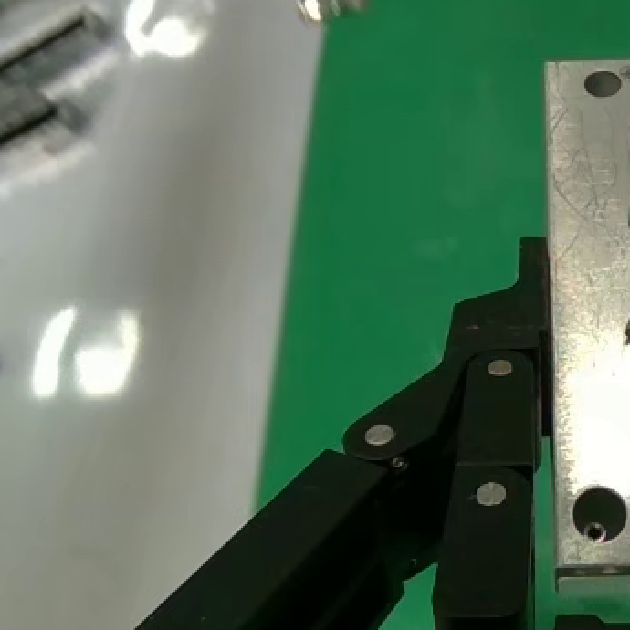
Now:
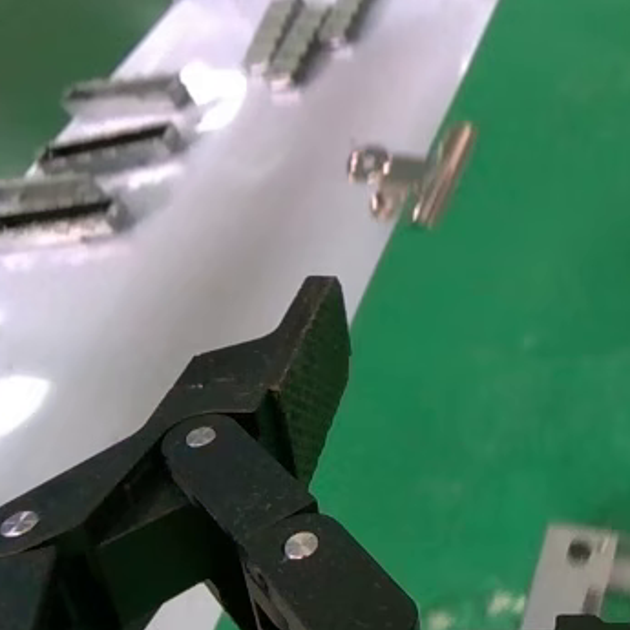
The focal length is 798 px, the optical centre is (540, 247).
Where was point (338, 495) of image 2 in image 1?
[343, 279]
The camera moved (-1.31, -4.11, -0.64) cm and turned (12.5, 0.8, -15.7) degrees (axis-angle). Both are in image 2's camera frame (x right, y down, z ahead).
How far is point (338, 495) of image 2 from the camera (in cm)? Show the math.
Match in image 1: (343, 279)
Lens distortion: small
With the camera's turn undone = (343, 279) rotated by (-12.5, -0.8, 15.7) degrees = (300, 397)
Parallax in y = 397 − 495 = -98 px
Pixels from centre = 397 − 247 = 150 px
Depth = (focal length × move down − pixels from centre × move ahead) / parallax = (798 × (-4.11) − 150 × (-0.64)) / (-98) = (-3279.78 − (-96)) / (-98) = -3183.78 / (-98) = 32.5 cm
